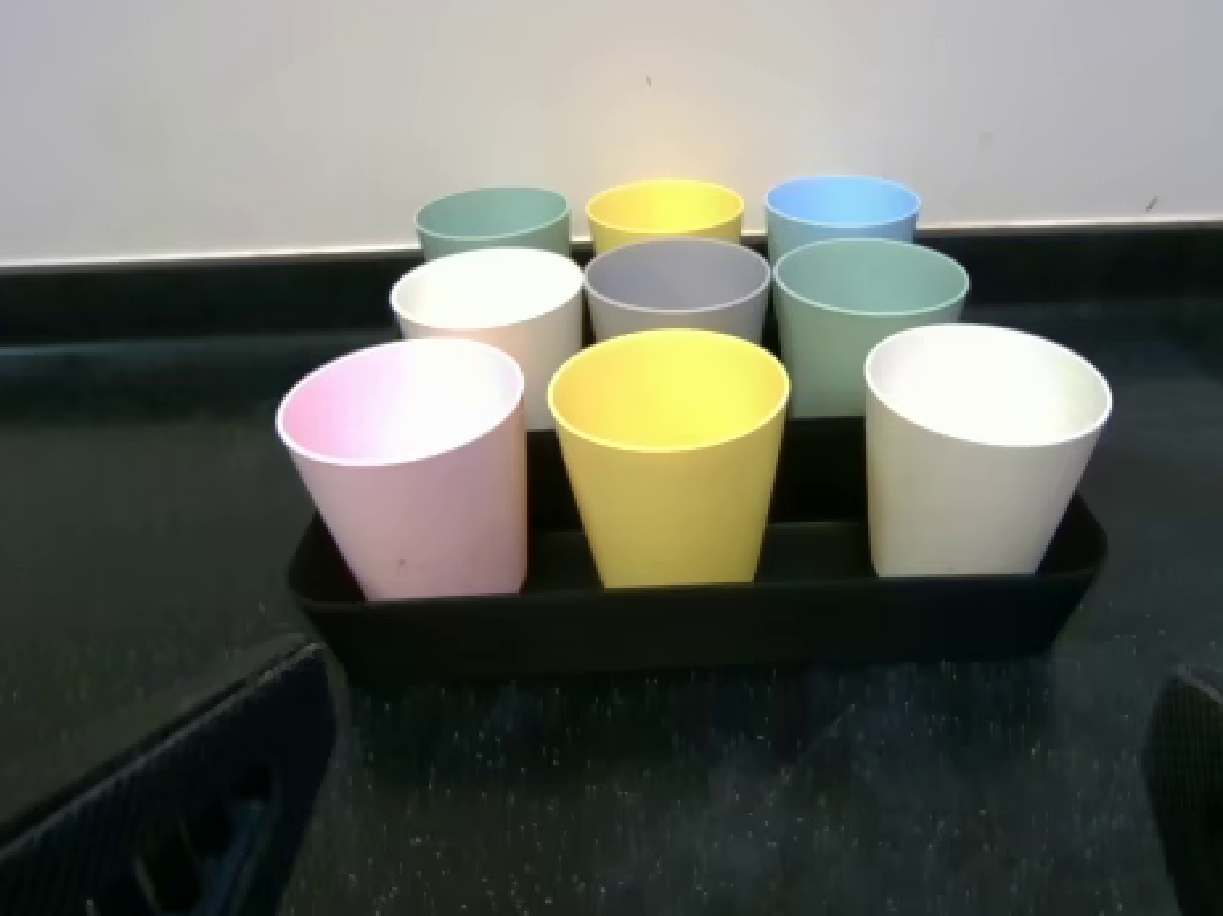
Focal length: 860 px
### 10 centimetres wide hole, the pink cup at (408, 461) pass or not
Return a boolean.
true

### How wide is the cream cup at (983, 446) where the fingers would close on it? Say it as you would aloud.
seven centimetres

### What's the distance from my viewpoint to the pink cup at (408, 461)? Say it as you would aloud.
twenty-four centimetres

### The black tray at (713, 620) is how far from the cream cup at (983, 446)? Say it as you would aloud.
ten centimetres

